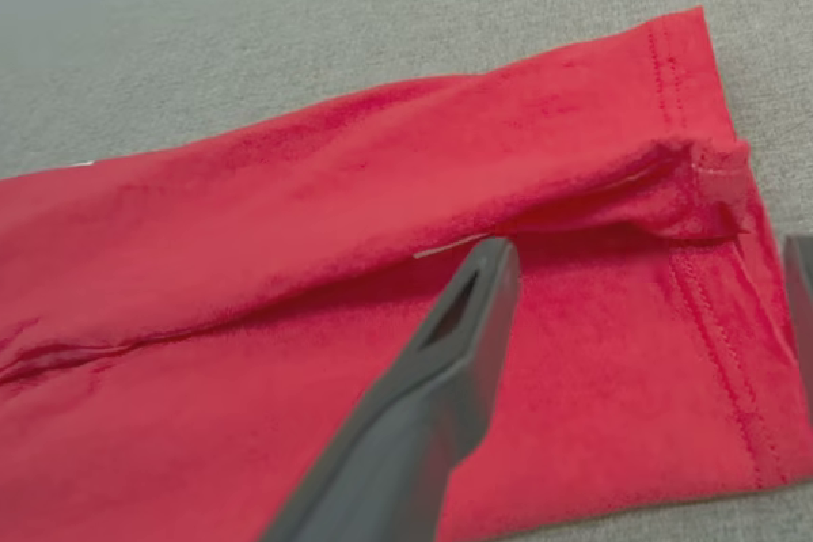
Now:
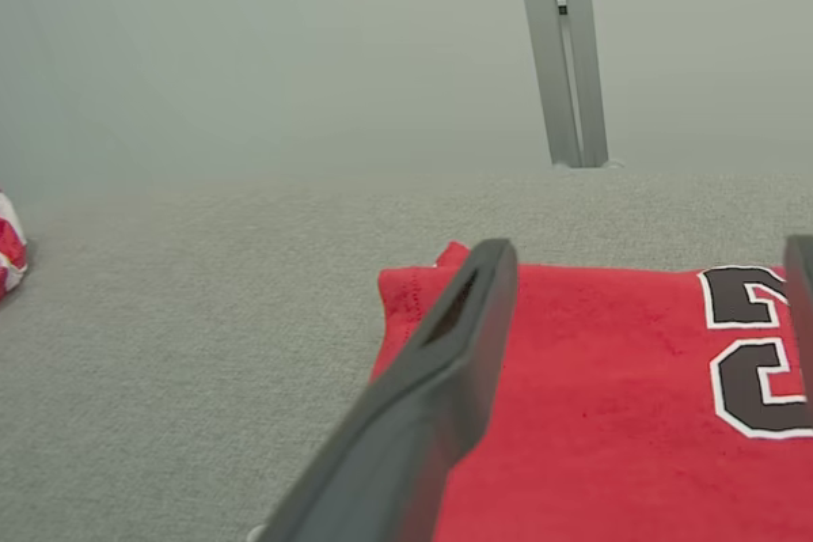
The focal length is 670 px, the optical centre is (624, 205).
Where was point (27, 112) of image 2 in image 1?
out of view
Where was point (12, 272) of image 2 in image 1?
out of view
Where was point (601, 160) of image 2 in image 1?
out of view
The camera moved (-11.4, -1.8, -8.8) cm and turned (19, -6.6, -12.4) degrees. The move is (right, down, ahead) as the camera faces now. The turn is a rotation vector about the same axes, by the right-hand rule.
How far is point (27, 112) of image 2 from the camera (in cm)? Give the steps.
In image 1: out of view, so can't triangulate
Estimated depth ≈ 97.1 cm
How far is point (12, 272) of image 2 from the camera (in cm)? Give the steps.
In image 1: out of view, so can't triangulate
Estimated depth ≈ 43.2 cm
